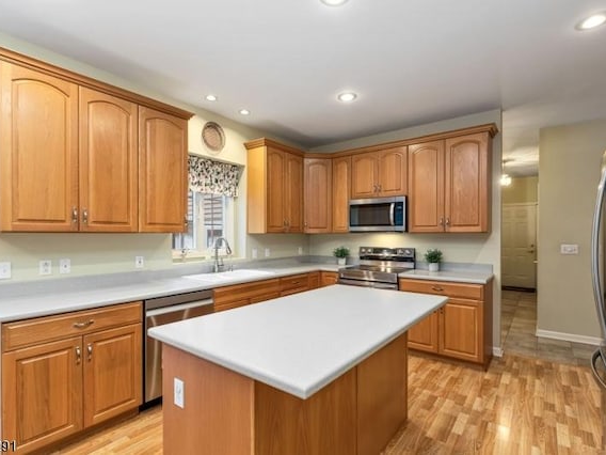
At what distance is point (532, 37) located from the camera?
2.19 m

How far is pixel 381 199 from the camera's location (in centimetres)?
397

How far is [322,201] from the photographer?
448 cm

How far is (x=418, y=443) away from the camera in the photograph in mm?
2069

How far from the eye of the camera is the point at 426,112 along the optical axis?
3589 millimetres

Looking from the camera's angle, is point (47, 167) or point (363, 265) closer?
point (47, 167)

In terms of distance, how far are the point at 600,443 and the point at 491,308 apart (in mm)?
1474

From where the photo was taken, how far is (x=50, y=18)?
6.61ft

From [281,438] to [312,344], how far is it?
0.38 metres

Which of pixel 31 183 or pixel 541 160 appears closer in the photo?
pixel 31 183

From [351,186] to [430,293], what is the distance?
166 centimetres

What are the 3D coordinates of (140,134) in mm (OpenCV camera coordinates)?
(-1286, -738, 2592)

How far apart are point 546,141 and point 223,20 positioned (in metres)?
4.13

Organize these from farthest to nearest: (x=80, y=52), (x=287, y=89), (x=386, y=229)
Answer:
(x=386, y=229) → (x=287, y=89) → (x=80, y=52)

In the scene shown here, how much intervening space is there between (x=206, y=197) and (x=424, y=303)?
2.65 m

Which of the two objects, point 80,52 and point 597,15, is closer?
point 597,15

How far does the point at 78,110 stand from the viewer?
7.38 ft

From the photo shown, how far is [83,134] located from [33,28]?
69 centimetres

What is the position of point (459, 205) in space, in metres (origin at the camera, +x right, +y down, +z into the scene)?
(1.65, -0.23, 3.48)

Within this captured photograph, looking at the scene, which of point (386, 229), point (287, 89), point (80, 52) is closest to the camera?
point (80, 52)

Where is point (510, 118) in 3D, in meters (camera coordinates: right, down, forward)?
(2.38, -1.25, 3.78)

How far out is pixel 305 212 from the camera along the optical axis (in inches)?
178

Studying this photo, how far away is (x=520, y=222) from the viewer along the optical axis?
724 cm
